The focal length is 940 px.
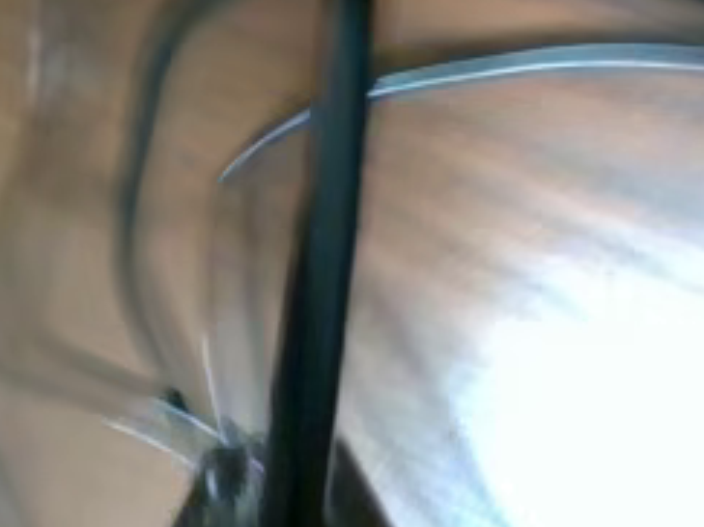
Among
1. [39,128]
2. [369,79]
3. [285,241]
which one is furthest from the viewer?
[39,128]

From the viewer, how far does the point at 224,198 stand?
217 mm

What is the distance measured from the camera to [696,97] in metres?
0.154

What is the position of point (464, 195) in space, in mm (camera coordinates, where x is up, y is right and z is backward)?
(13, 21, -182)

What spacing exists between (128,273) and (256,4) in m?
0.083

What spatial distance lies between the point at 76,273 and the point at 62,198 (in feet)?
0.070

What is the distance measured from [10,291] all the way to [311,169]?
0.414 feet

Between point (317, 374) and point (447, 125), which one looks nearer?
point (447, 125)

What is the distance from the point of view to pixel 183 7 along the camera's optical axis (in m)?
0.212

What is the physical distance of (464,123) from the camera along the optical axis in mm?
178

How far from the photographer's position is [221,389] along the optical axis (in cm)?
23.3

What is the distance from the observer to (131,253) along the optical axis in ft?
0.793

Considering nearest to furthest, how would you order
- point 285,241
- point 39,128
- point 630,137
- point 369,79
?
point 630,137, point 369,79, point 285,241, point 39,128

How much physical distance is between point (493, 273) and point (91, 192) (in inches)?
4.61

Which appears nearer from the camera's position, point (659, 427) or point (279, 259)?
point (659, 427)

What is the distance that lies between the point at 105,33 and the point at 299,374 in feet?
0.320

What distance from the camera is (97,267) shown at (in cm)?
25.2

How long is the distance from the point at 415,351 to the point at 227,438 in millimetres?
64

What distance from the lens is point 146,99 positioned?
0.741ft

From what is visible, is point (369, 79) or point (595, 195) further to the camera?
point (369, 79)

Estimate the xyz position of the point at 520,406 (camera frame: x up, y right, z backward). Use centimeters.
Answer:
(-2.7, 3.1, -18.7)

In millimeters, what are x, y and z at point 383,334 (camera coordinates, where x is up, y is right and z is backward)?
(-15, 6, -201)

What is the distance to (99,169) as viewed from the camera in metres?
0.241
